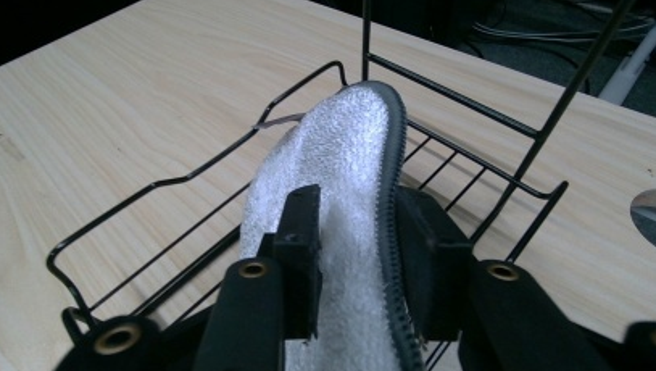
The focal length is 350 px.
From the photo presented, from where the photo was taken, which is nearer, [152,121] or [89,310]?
[89,310]

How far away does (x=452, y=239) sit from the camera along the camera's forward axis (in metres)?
0.073

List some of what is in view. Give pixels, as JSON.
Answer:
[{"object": "slipper", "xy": [344, 147]}]

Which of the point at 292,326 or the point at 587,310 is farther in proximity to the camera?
the point at 587,310

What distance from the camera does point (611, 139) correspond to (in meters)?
0.239

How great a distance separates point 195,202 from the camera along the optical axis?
23.1cm

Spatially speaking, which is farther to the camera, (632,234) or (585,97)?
(585,97)

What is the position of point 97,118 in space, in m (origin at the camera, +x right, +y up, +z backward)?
(-0.195, 0.057, -0.292)

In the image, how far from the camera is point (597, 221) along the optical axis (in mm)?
202

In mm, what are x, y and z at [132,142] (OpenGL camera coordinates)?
(-152, 33, -270)

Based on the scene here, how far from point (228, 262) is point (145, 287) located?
4.8 cm

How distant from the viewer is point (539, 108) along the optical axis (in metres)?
0.261

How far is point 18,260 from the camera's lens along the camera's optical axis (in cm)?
21.4

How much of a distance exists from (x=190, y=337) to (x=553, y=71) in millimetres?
1606

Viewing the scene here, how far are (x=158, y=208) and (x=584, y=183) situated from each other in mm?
272

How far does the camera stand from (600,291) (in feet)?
0.585

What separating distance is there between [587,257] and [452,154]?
0.096 m

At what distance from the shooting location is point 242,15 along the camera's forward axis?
379 mm
